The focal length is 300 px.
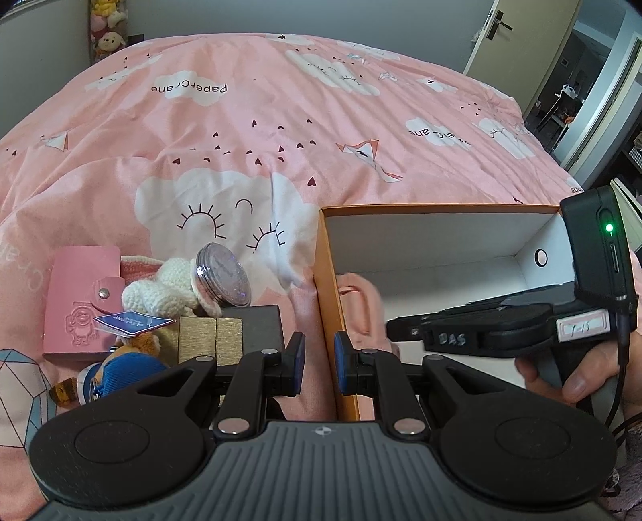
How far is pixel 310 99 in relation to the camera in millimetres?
514

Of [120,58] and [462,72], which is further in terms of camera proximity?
[462,72]

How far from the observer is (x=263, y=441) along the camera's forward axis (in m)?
0.054

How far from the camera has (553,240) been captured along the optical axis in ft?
0.959

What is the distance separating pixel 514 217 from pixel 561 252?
88 millimetres

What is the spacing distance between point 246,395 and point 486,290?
35.3cm

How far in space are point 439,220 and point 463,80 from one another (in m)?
1.120

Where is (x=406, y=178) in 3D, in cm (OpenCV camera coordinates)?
(12.3, -12.8, 41.1)

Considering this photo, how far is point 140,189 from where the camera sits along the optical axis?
11.14 inches

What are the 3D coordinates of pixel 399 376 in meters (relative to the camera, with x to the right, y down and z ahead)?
(0.024, 0.033, 0.085)

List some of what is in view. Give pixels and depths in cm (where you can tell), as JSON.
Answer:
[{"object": "orange-rimmed white box", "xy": [327, 280]}, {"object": "round tin", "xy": [223, 275], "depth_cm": 27.0}, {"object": "door", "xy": [521, 36]}, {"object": "gold box", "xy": [211, 334], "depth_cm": 18.0}, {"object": "blue plush", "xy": [128, 372], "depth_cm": 12.2}, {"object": "pink card wallet", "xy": [80, 296], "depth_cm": 19.1}]

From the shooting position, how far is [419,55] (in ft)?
5.334

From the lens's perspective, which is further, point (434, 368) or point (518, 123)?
point (518, 123)

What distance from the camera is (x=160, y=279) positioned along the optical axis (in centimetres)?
24.4

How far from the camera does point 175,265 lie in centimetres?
25.7

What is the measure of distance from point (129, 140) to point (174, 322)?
359 mm

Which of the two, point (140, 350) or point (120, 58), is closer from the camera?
point (140, 350)

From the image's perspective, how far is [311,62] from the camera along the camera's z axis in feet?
2.023
